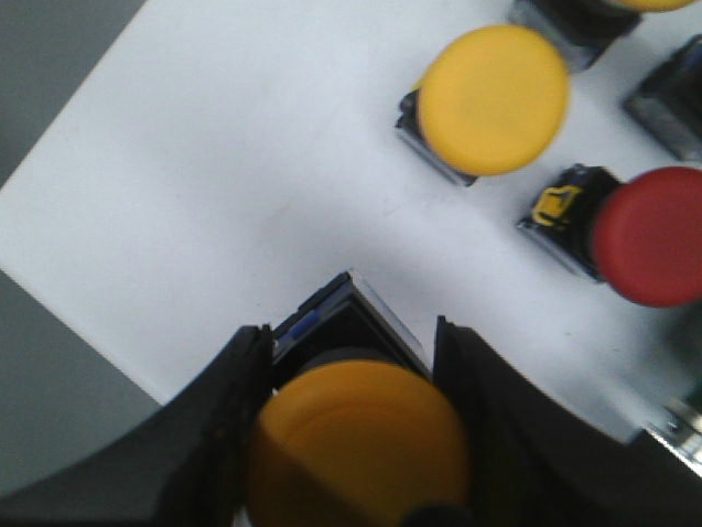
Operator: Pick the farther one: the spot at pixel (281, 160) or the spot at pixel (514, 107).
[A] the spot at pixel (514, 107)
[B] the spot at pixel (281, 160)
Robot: B
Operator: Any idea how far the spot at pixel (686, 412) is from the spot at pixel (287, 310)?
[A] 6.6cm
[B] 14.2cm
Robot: B
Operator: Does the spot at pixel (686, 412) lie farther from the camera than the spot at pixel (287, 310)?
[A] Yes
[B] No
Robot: B
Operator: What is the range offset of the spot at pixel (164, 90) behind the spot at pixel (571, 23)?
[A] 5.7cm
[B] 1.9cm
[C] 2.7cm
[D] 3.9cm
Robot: D
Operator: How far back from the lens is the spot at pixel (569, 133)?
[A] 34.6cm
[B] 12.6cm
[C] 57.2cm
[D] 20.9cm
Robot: D
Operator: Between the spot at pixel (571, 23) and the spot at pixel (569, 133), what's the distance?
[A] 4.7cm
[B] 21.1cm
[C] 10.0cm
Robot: A
